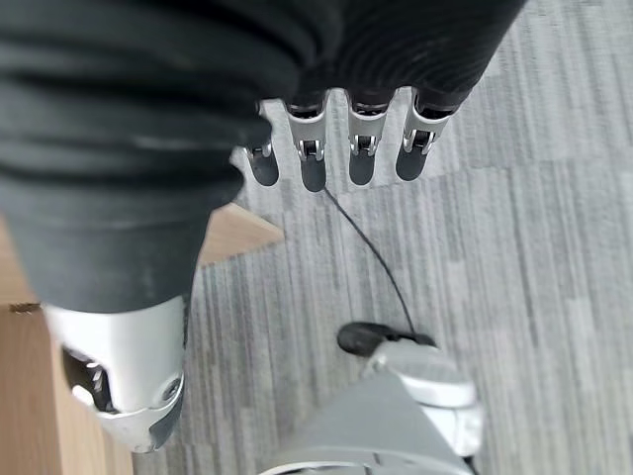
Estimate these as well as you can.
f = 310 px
Q1. What's the distance to the spot at x=355, y=136 from the camera position?
A1. 16.8 cm.

Q2. Can you tell how far the spot at x=259, y=23 is from the camera?
A2. 5.2 cm.

Q3. How far into the scene is the spot at x=545, y=422, counting from the camera?
A3. 55.3 cm.

Q4. Give me the range from the camera to the spot at x=363, y=236.
A4. 61.8 cm.

